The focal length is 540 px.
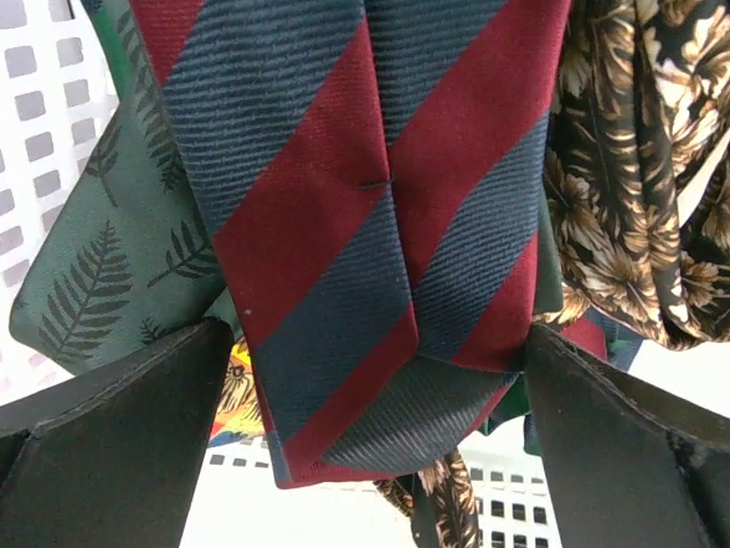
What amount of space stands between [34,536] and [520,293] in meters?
0.102

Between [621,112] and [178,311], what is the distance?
0.361 feet

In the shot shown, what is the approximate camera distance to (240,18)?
0.075 m

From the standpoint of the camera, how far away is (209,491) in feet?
1.003

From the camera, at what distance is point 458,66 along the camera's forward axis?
0.086 metres

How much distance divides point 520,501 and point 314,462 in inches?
8.12

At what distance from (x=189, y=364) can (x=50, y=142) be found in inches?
2.78

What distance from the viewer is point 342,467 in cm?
14.3

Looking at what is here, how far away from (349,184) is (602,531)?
2.96 inches

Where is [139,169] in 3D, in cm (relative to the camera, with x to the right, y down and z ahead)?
(-4.8, -2.2, 11.7)

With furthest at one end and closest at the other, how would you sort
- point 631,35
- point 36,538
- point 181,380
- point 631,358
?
1. point 631,358
2. point 181,380
3. point 631,35
4. point 36,538

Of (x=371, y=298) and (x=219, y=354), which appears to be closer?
(x=371, y=298)

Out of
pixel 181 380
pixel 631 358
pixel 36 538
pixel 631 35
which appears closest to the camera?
pixel 36 538

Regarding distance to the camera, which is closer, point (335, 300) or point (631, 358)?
point (335, 300)

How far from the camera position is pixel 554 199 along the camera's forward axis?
0.445 feet

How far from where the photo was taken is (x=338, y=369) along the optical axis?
0.124 m

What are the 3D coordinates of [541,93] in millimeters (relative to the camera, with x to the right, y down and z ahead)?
(31, -32, 93)

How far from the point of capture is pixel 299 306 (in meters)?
0.113

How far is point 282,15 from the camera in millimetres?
75

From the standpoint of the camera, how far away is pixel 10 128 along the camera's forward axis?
132 millimetres

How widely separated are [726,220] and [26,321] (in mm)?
194

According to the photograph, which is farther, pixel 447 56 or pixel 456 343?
pixel 456 343

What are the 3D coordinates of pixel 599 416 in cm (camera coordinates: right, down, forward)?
(4.2, 2.5, 9.3)
